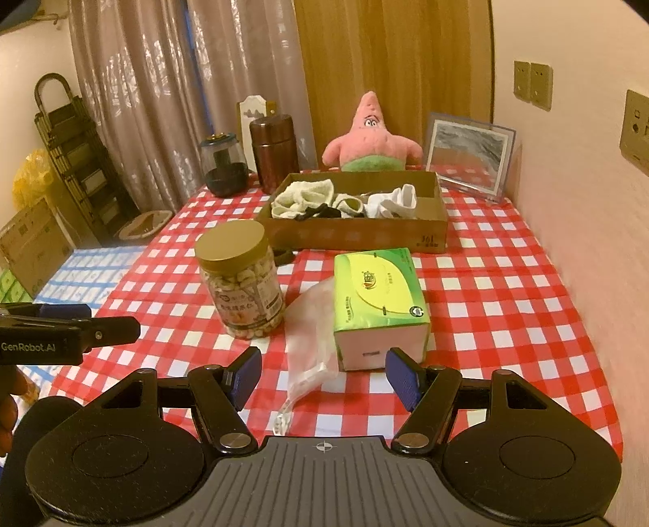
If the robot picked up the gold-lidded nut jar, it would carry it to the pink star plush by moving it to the right in the frame.
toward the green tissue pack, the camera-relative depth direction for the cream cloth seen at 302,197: closer
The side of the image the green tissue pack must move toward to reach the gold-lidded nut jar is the left.
